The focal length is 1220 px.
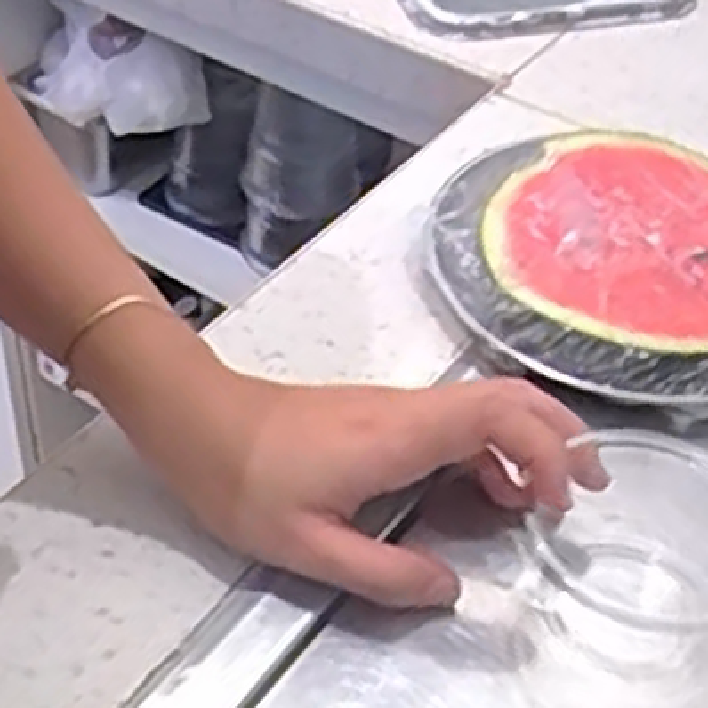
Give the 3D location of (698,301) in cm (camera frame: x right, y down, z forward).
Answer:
(13.4, -2.1, 47.7)

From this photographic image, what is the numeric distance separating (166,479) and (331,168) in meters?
0.550

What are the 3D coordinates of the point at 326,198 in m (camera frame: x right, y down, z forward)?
(-0.021, -0.119, 0.925)

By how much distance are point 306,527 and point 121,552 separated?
0.221 ft

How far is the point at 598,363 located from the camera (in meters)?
0.450

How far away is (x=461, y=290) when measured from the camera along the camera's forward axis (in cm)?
48.7

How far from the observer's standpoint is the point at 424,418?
380 mm

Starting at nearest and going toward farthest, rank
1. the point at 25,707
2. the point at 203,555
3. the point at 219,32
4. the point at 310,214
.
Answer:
the point at 25,707 → the point at 203,555 → the point at 219,32 → the point at 310,214

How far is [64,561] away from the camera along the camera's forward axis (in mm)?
404

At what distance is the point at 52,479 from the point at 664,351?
0.226 metres

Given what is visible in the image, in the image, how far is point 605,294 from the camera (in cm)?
47.5

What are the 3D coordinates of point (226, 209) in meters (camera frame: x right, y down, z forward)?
(-0.103, -0.117, 0.975)

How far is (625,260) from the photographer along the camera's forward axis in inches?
19.28

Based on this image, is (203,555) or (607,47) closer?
(203,555)

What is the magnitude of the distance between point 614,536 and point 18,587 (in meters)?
0.198

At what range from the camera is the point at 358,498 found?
15.30 inches

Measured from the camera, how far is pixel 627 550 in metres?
0.420

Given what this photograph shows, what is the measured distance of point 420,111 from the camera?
664 mm

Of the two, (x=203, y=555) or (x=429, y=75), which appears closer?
(x=203, y=555)

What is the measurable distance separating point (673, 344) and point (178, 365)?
0.607 feet

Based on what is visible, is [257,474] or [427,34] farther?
[427,34]

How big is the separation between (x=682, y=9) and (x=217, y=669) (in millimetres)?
473

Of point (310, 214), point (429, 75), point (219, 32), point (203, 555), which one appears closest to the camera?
point (203, 555)
